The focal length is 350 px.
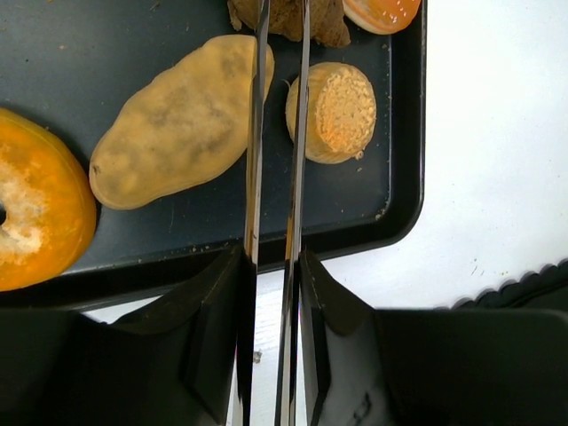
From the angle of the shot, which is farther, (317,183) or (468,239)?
(468,239)

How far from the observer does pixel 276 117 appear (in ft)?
0.80

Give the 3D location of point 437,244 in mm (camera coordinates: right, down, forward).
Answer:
(149, 27, 336)

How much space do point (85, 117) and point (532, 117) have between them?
41.3 centimetres

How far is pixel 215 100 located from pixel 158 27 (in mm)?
63

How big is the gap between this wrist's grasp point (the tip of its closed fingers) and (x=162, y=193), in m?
0.08

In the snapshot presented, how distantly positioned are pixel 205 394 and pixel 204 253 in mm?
165

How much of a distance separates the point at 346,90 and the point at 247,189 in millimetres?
90

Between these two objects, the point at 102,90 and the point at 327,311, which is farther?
the point at 102,90

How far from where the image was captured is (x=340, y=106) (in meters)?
0.22

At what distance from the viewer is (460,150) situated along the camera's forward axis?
0.33 meters

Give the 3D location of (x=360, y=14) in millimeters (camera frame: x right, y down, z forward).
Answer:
(52, -136, 232)

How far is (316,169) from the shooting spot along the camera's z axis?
0.866 feet

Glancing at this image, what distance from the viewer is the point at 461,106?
1.047 feet

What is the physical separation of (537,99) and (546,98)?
0.01 meters

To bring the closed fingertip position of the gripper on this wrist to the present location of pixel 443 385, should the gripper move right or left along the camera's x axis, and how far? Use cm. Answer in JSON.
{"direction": "right", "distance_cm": 2.0}

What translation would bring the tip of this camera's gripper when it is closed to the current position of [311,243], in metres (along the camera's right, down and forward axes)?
(0.026, 0.004, 0.112)

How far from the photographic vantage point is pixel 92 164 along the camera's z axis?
0.17 m

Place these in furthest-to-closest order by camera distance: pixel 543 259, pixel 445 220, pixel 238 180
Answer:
pixel 543 259
pixel 445 220
pixel 238 180

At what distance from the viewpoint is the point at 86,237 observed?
0.18 m

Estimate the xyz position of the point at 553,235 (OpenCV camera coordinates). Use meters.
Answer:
(0.326, 0.023, 0.417)

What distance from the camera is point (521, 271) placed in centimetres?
40.2

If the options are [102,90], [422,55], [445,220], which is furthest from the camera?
[445,220]

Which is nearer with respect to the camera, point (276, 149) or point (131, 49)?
point (131, 49)

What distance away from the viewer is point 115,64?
0.646ft

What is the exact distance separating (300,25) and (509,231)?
31.9 cm

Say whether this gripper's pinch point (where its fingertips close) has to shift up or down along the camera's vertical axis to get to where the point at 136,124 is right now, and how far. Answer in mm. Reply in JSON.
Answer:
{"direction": "up", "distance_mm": 62}
